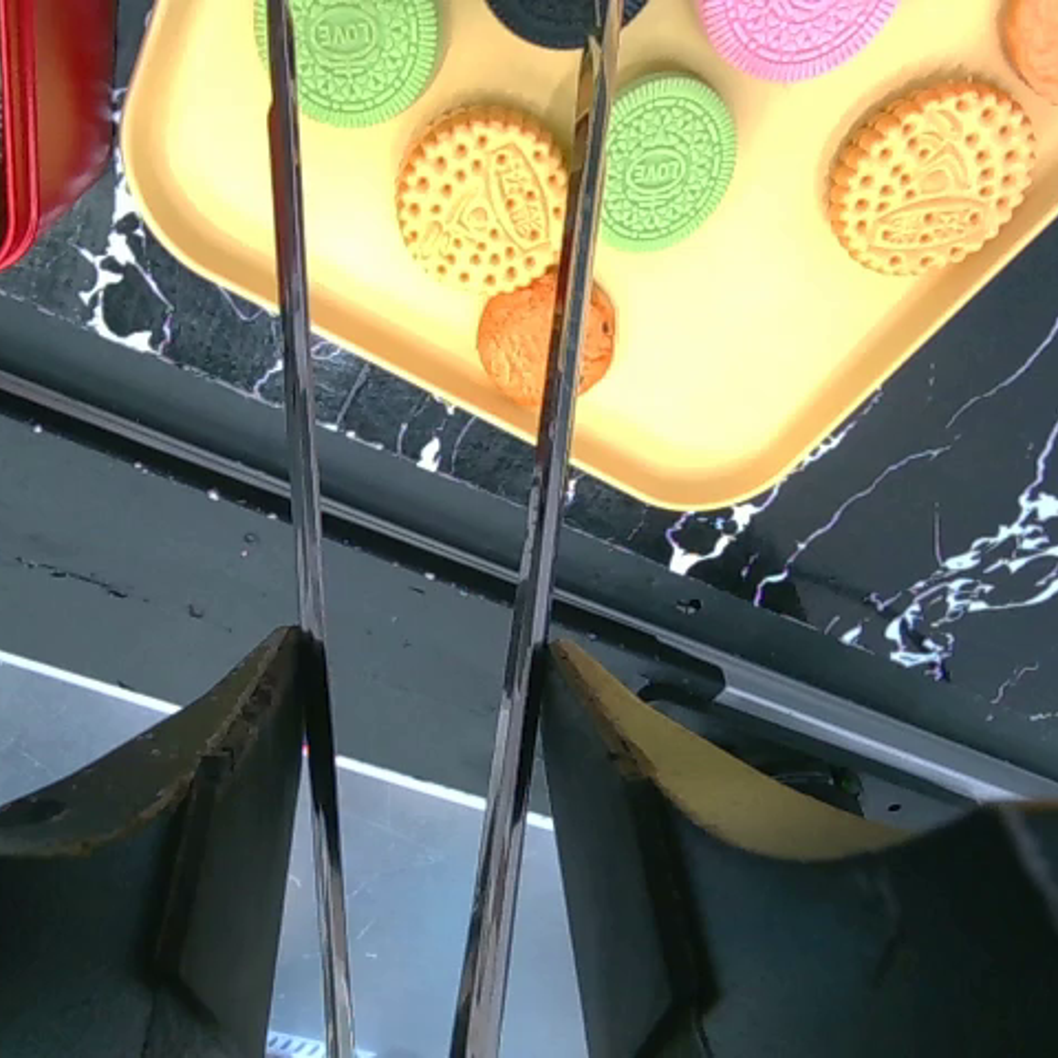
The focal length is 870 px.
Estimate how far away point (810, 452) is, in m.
0.291
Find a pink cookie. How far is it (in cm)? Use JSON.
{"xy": [770, 38], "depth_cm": 19.3}
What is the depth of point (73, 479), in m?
0.303
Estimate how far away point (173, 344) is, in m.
0.270
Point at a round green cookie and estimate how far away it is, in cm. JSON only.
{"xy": [673, 126], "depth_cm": 21.2}
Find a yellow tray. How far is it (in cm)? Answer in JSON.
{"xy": [757, 331], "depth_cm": 25.8}
